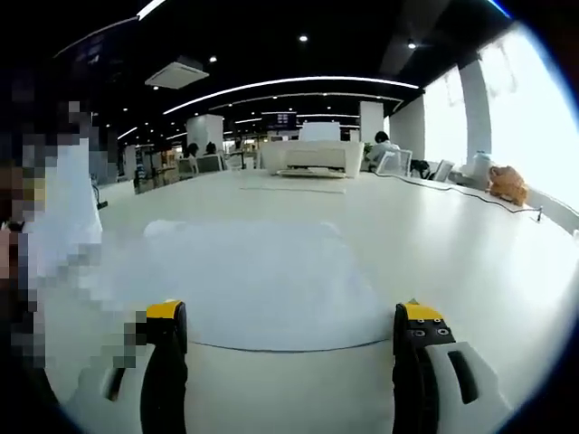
- Which is further into the scene, the sheet located at (x=263, y=279) or the point at (x=192, y=79)?
- the point at (x=192, y=79)
- Of the point at (x=409, y=89) and the white printer located at (x=311, y=158), which has the smaller depth?
- the white printer located at (x=311, y=158)
- How far is the point at (x=232, y=338) from where the picture was taken?
- 9 centimetres
- Who's farther from the camera here, the point at (x=218, y=364) or the point at (x=347, y=332)?
- the point at (x=347, y=332)
- How far does the point at (x=443, y=190) lie from the point of view of this shot?
- 57 centimetres
- distance camera the point at (x=407, y=146)
- 428 centimetres
- Distance between the sheet located at (x=263, y=279) and the point at (x=409, y=89) please
- 540 centimetres
